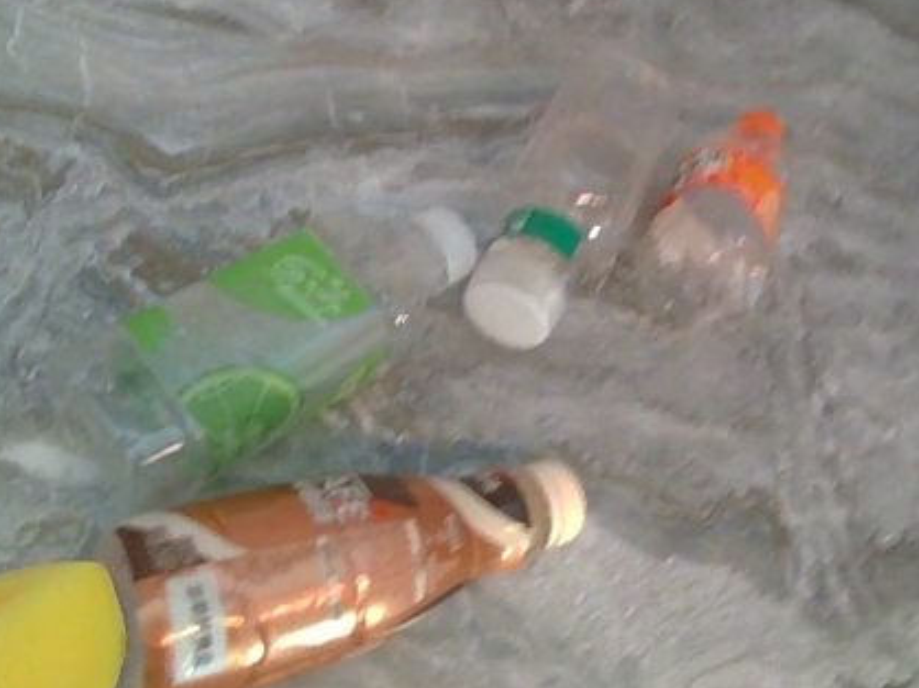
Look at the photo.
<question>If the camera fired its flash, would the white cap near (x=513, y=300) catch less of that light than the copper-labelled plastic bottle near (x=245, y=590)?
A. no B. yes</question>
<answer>B</answer>
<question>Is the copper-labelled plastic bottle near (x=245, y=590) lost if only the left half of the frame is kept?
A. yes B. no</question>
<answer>B</answer>
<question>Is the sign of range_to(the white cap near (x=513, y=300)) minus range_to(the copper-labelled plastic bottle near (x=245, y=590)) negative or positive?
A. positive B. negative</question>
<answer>A</answer>
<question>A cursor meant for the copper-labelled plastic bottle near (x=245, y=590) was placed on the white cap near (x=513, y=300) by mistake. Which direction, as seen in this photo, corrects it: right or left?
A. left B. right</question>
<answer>A</answer>
